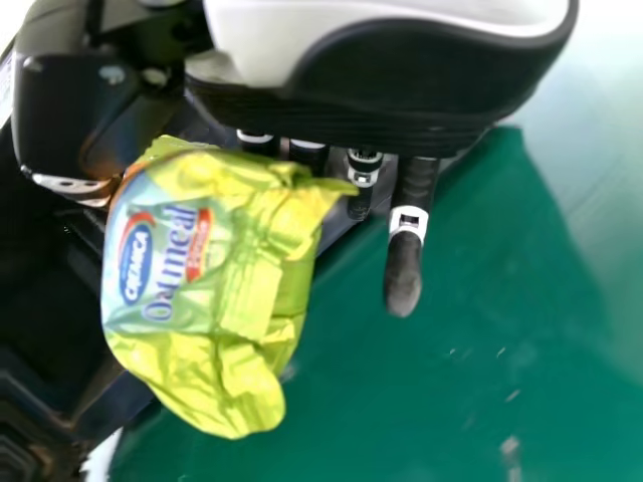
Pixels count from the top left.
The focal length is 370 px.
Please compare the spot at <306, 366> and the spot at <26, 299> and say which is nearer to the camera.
spot at <306, 366>
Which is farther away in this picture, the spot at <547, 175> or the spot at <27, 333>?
spot at <27, 333>
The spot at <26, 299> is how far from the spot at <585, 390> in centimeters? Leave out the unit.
50.1
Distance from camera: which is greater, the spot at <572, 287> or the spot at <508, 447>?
spot at <572, 287>
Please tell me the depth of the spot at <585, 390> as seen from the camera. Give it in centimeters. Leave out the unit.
8.6
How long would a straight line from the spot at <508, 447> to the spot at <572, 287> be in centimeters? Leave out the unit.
6.2
